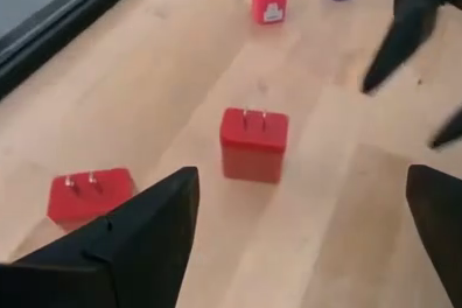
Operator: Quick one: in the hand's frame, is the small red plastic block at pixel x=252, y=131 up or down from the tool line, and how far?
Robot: down by 4.4 cm
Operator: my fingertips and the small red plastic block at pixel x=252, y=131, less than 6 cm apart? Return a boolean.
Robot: false
